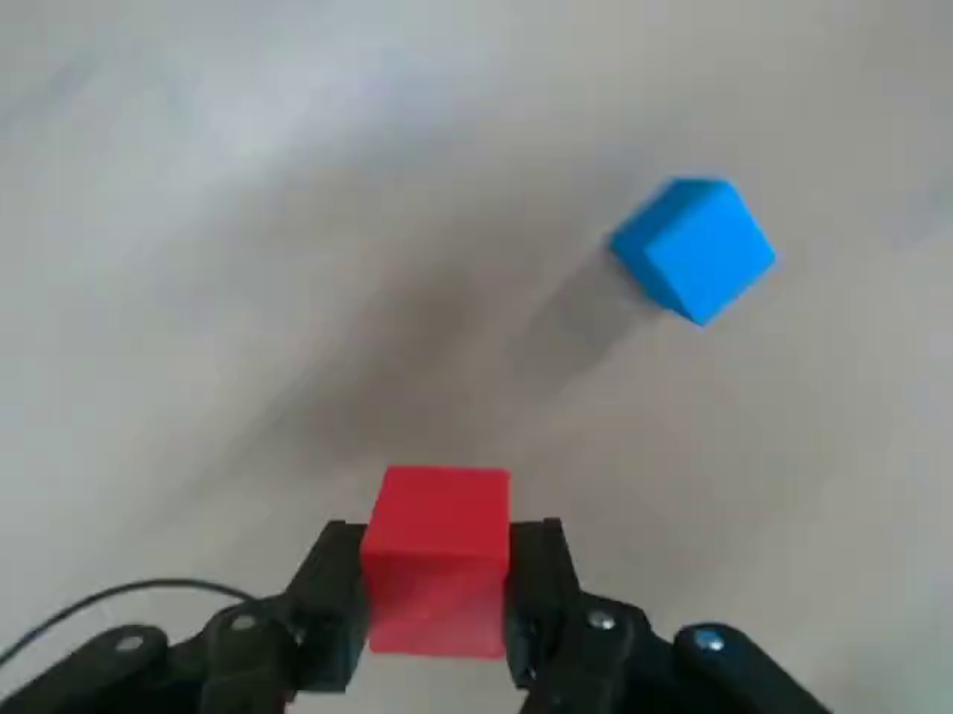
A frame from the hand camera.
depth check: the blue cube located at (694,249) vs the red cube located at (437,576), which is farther The blue cube
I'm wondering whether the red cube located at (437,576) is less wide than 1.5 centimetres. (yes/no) No
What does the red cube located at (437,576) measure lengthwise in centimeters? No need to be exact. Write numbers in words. Four centimetres
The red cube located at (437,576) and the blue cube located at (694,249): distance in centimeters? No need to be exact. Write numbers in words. Thirteen centimetres
